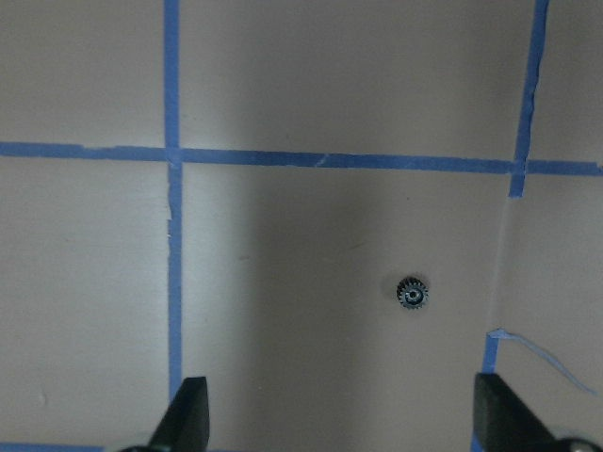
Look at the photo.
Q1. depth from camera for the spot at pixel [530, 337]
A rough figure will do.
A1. 33cm.

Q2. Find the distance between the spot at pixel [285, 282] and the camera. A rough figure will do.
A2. 32cm.

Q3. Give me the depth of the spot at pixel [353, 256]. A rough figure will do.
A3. 32cm.

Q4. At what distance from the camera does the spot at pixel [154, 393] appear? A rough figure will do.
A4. 34cm.

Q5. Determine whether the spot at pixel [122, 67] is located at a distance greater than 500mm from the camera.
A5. Nope.

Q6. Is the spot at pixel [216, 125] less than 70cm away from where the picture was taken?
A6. Yep.

